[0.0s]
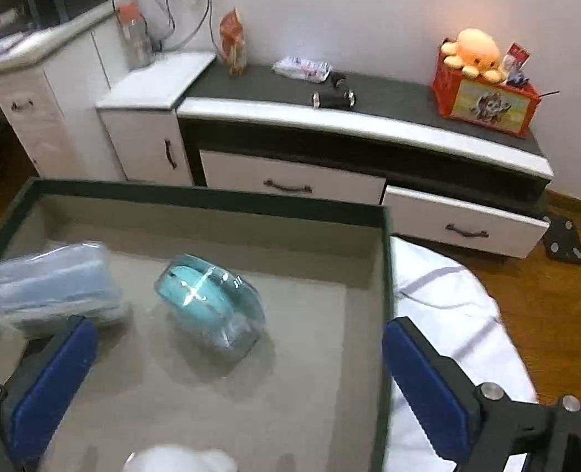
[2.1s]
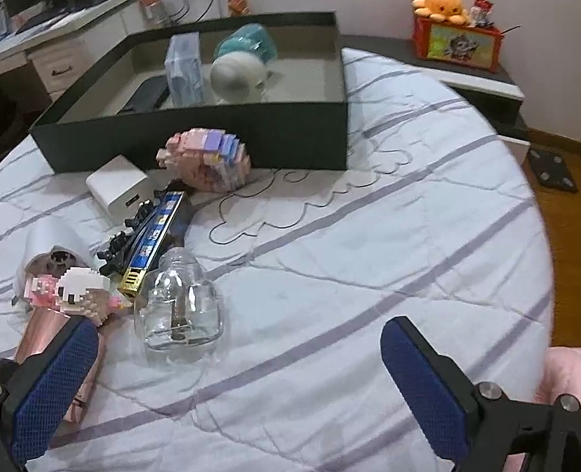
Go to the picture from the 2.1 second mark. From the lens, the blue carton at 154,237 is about 19.5 centimeters away.
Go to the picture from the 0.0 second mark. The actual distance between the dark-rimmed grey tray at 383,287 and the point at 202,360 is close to 11.7 centimeters.
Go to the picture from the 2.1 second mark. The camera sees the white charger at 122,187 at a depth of 22.3 centimeters.
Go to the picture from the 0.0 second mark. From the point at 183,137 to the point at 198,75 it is 23.5 centimeters.
